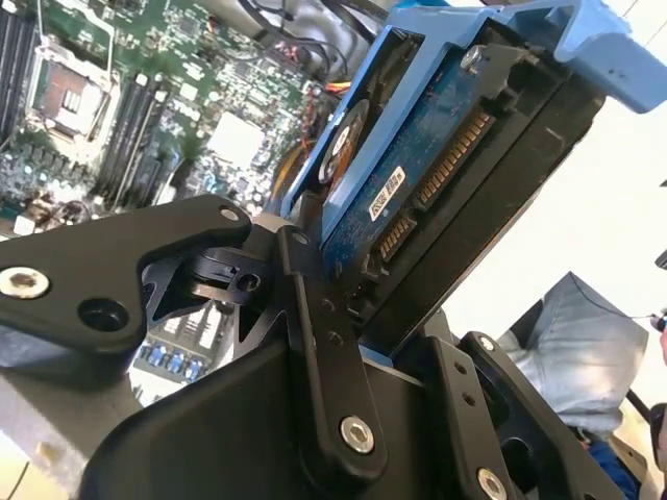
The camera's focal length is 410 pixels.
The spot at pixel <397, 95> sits 13 cm from the camera.
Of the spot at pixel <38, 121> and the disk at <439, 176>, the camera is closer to the disk at <439, 176>.
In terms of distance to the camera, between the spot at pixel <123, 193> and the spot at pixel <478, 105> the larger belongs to the spot at pixel <123, 193>.
